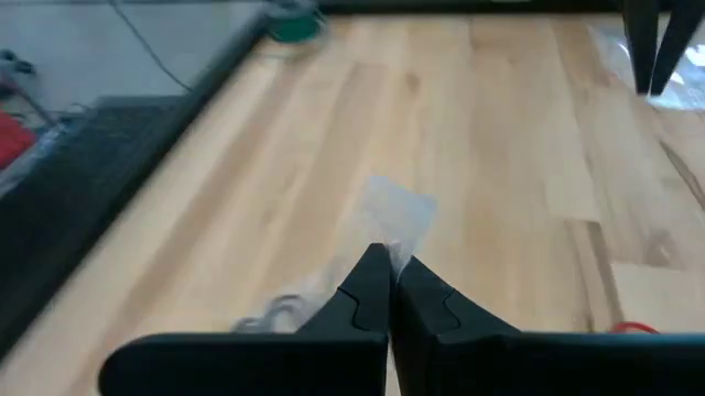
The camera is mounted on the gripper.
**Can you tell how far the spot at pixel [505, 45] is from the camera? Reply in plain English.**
The spot at pixel [505, 45] appears at a camera distance of 15.6 inches.

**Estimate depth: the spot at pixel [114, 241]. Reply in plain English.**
From the viewpoint of this photo, the spot at pixel [114, 241] is 10.9 inches away.

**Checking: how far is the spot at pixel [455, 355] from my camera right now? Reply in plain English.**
In this image, the depth of the spot at pixel [455, 355] is roughly 2.0 inches.

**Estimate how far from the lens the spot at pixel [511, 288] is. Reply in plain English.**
Seen from the camera, the spot at pixel [511, 288] lies at a depth of 8.5 inches.

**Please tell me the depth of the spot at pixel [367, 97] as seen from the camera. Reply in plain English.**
The distance from the camera to the spot at pixel [367, 97] is 14.3 inches.

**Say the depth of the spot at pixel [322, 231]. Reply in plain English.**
From the viewpoint of this photo, the spot at pixel [322, 231] is 10.2 inches away.

